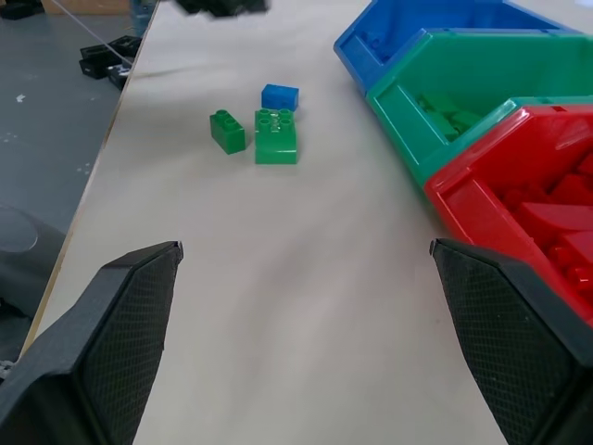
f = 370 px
**Question:** If a depth map placed the small blue block at (x=276, y=97) at the distance where the red block at (x=511, y=197) really is, would the mapped distance for the small blue block at (x=276, y=97) be too low or too high?
**Answer:** Too low.

**Question:** Suppose something hits the small green block at (x=227, y=132) on the side next to the larger green block at (x=427, y=122). Does the small green block at (x=227, y=132) move left or right in the image?
**Answer:** Left.

**Question:** Reading this photo left to right like a line of text, which comes first, the larger green block at (x=427, y=122) or the small green block at (x=227, y=132)?
**Answer:** The small green block.

**Question:** To hide the red block at (x=511, y=197), which half of the photo should you cover, the right or left?
**Answer:** Right.

**Question:** Rejecting the object shown higher in the frame, which of the red block at (x=511, y=197) or the small blue block at (x=276, y=97) would be chosen?
**Answer:** The red block.

